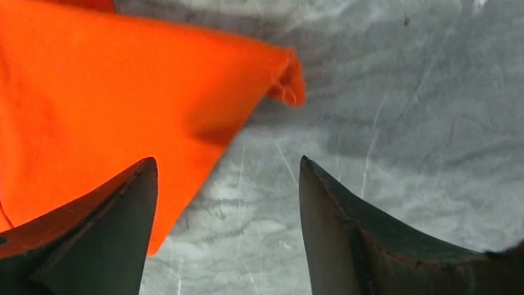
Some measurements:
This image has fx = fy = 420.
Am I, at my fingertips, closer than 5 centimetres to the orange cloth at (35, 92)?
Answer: No
